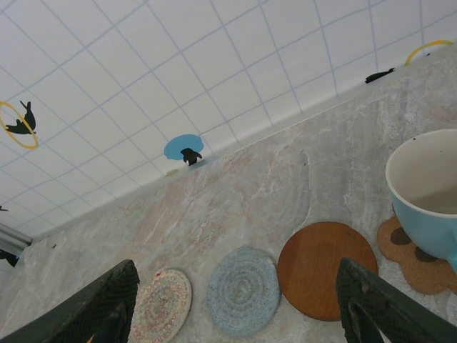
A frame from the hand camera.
**Question:** is the gripper right of the cork coaster at (418, 268)
Options: No | Yes
**Answer:** No

**Question:** How far should the end effector advance along its axis to be level with the cork coaster at (418, 268)?
Options: 7.5 centimeters | 13.2 centimeters | 23.1 centimeters | 4.3 centimeters
**Answer:** 13.2 centimeters

**Question:** how much to nudge the hand left or right for the blue cup at (428, 201)
Options: left 19.4 centimeters | right 19.4 centimeters
**Answer:** right 19.4 centimeters

**Question:** find the forward offset of the blue cup at (428, 201) from the fingertips along the tool axis
Options: 16.9 centimeters | 2.4 centimeters | 8.9 centimeters | 4.6 centimeters
**Answer:** 16.9 centimeters

